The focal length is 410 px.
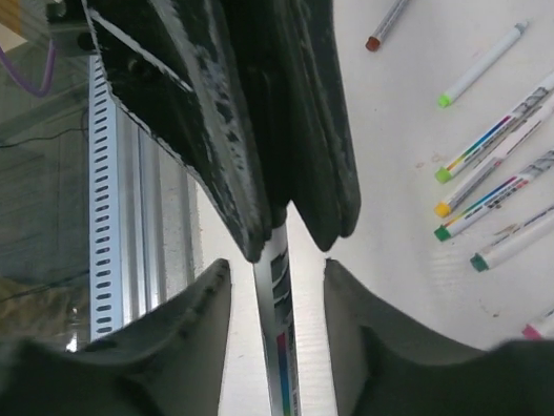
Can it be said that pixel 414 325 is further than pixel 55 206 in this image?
No

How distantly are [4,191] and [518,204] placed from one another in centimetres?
52.0

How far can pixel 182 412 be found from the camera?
0.221 feet

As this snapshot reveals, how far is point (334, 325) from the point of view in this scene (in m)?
0.104

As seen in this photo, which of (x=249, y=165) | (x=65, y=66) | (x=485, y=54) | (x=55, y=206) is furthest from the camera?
(x=65, y=66)

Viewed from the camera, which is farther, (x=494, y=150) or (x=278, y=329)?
(x=494, y=150)

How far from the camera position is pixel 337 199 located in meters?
0.085

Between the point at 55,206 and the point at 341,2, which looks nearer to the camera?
the point at 341,2

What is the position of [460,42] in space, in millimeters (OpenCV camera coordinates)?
(139, -125, 308)

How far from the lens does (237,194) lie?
0.077 metres

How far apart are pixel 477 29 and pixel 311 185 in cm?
29.0

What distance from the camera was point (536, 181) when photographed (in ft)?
0.877

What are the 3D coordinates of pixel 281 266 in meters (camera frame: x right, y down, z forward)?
(0.001, 0.016, 0.109)

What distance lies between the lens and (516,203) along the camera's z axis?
26.9cm

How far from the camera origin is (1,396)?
3.2 cm

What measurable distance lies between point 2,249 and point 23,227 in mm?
37

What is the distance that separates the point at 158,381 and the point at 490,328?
0.261 metres

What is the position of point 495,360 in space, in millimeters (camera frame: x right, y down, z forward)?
(19, 13, 34)

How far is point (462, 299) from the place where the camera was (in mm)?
268

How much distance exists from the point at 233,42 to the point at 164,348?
0.062 metres

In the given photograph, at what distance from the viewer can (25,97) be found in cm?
50.1

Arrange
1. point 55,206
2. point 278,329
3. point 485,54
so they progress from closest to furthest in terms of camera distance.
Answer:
point 278,329 → point 485,54 → point 55,206

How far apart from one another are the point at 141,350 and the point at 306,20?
6.9 centimetres
